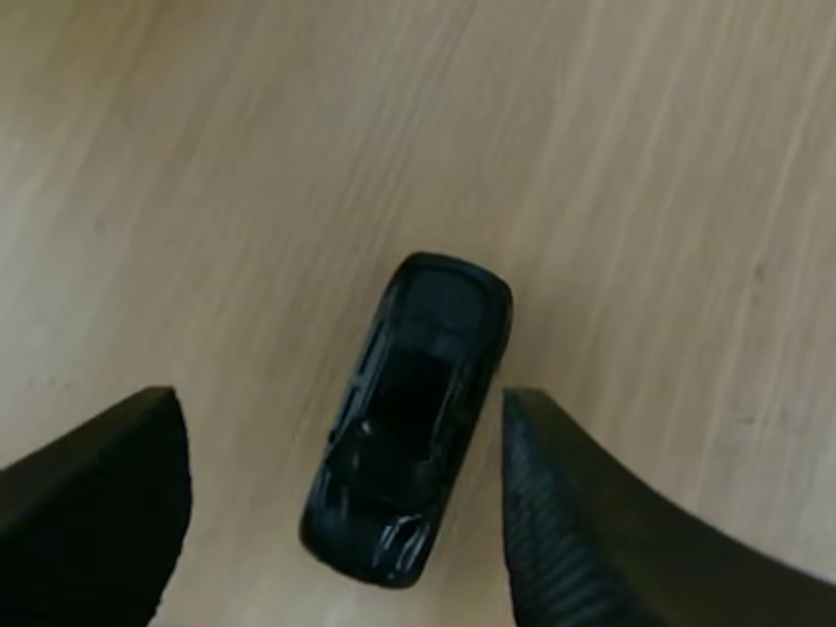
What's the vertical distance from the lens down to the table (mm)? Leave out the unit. 181
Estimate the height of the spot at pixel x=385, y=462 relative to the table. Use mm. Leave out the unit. 17
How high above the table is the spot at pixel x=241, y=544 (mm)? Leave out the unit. 0
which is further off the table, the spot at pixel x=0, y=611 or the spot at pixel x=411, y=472 spot at pixel x=0, y=611
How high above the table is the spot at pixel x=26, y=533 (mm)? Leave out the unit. 98
